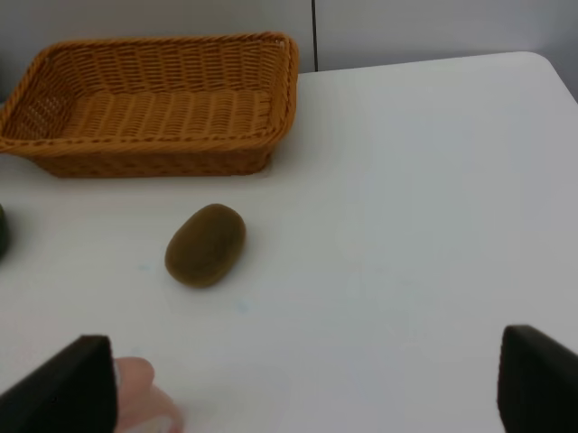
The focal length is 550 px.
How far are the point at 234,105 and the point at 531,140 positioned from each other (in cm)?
32.3

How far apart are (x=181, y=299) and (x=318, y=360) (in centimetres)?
12.7

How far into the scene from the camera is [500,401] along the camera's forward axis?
123mm

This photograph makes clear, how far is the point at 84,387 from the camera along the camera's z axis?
0.097 metres

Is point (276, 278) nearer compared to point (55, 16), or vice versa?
point (276, 278)

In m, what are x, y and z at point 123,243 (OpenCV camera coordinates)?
(-0.155, 0.024, 0.509)

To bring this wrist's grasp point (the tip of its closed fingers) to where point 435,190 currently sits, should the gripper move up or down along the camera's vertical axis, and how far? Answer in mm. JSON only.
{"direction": "up", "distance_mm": 55}

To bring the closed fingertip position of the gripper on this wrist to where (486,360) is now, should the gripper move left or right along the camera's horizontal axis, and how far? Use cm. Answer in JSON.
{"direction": "right", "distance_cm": 13.9}

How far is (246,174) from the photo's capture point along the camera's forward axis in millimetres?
557

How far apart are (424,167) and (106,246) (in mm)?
312

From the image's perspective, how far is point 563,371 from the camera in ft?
0.329

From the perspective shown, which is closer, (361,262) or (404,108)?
(361,262)

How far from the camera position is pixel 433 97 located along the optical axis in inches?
24.30

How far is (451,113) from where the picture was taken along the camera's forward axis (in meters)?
0.598

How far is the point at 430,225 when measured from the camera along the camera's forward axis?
0.493 meters

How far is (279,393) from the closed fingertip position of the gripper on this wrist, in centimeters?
29.4

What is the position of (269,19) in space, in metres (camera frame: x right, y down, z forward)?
(-0.025, -0.231, 0.646)

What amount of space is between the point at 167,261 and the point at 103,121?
0.268 metres

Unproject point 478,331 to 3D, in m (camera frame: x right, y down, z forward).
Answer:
(0.142, 0.087, 0.419)

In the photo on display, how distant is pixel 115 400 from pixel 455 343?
0.342 m

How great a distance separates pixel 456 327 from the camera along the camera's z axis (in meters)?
0.423

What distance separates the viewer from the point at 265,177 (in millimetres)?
553

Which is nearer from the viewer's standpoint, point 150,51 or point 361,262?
point 361,262

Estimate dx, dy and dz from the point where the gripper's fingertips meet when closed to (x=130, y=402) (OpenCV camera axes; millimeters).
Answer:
(-99, 81, 212)

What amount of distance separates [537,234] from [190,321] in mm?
303
